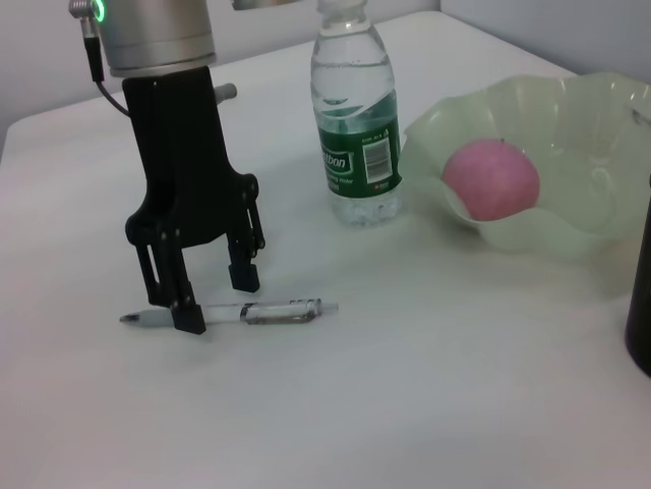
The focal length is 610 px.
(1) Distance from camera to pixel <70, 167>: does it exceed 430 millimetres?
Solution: Yes.
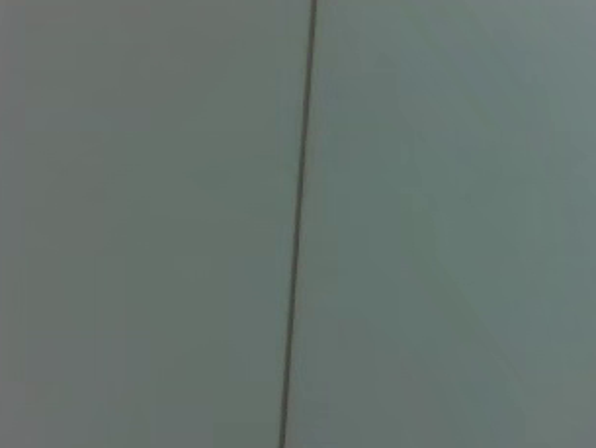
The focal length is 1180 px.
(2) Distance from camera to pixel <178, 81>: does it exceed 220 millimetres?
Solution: Yes.
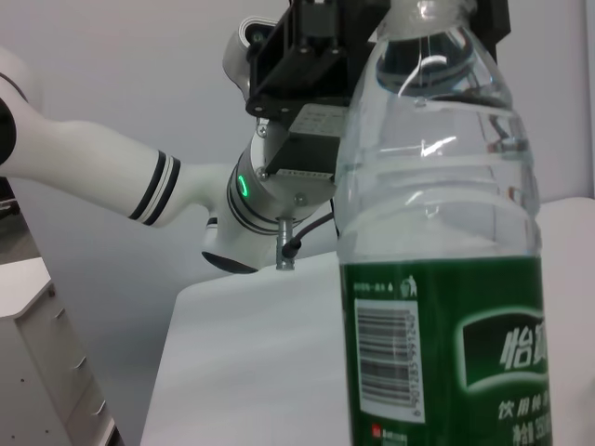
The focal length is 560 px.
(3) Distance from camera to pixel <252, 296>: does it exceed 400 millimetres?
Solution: Yes.
